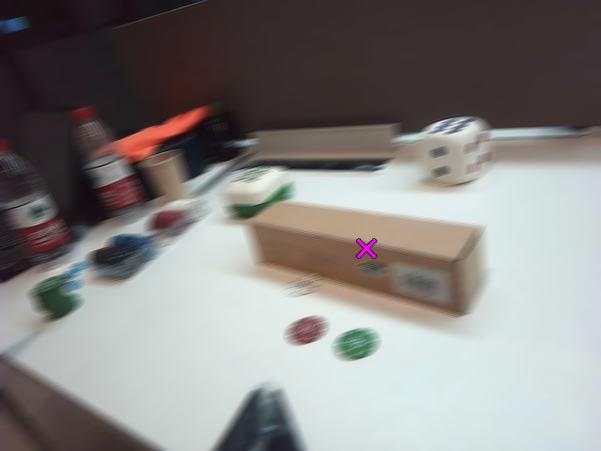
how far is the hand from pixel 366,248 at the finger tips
37.4 cm
